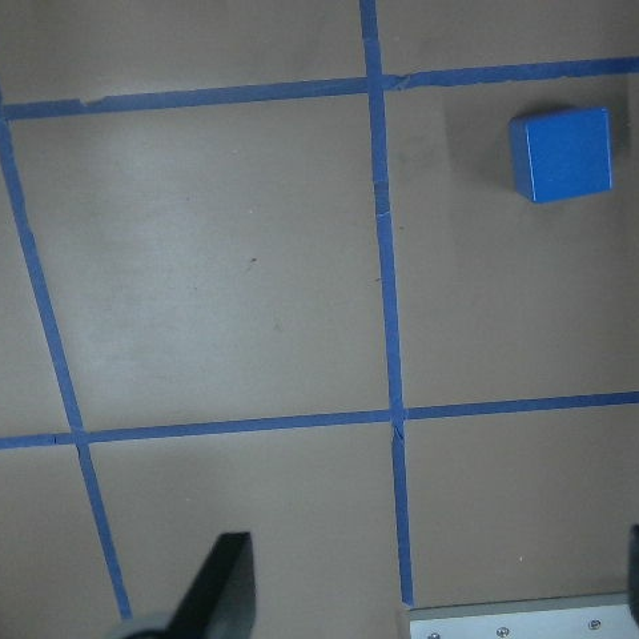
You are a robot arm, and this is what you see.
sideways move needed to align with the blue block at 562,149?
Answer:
8.7 centimeters to the right
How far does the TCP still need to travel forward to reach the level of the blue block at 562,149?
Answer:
22.0 centimeters
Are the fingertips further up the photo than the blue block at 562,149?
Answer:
no
